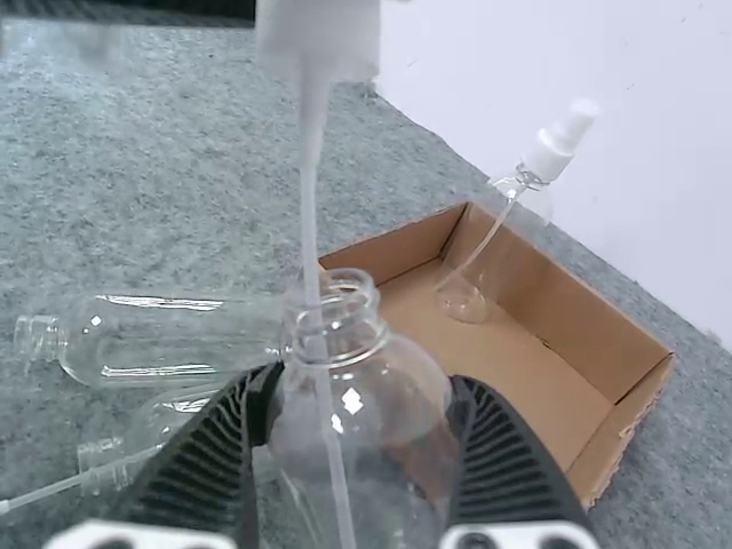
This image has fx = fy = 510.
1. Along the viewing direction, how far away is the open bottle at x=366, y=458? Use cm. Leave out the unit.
11.2
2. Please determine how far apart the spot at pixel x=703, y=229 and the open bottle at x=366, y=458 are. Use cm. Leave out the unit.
40.0
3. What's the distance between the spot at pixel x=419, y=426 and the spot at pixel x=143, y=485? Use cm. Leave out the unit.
5.6
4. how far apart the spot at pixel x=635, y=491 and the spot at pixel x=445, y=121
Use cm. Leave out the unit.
37.2
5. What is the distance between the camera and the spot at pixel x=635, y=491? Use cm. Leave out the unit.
28.5
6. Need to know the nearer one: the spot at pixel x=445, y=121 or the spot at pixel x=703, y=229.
spot at pixel x=703, y=229
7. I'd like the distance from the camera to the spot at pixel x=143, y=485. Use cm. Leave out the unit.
8.1
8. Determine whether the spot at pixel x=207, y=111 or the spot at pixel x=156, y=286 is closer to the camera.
spot at pixel x=156, y=286
